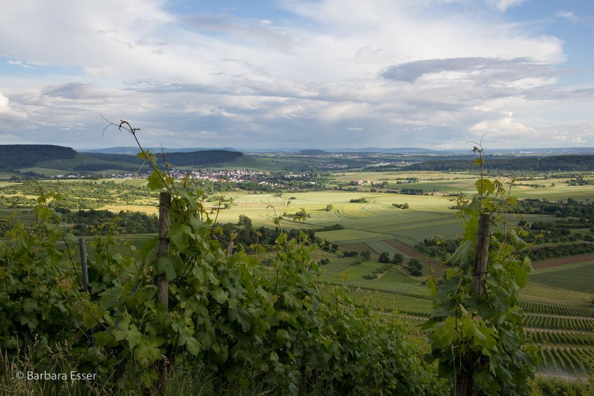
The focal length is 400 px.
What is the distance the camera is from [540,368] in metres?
31.5

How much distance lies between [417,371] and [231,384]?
4122 mm

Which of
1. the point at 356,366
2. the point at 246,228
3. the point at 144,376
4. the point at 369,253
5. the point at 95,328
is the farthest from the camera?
the point at 369,253

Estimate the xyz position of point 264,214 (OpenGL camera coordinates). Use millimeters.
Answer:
(-5137, -2592, -62156)

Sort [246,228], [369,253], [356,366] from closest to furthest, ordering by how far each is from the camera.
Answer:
[356,366] < [246,228] < [369,253]

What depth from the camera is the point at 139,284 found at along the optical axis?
362 centimetres

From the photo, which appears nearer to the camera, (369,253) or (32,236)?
(32,236)

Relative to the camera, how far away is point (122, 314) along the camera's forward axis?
324cm

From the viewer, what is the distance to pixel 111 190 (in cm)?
7212

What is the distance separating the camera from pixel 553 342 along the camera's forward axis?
122 ft

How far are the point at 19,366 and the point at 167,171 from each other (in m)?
2.58

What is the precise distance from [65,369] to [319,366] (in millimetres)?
2845

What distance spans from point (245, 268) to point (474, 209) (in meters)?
2.60

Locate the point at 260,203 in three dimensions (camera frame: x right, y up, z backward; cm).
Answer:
(-708, -115, -7731)

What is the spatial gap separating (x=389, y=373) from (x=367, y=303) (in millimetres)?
1411

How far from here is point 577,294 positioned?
155 feet

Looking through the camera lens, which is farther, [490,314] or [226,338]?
[226,338]

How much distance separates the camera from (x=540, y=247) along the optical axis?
5919cm

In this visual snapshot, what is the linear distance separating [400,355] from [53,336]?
16.4ft

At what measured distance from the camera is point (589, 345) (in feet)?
123

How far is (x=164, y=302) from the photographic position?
356 centimetres

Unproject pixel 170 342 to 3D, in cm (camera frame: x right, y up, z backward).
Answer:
(-114, -131, -361)

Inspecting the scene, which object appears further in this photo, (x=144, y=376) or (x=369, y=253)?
(x=369, y=253)
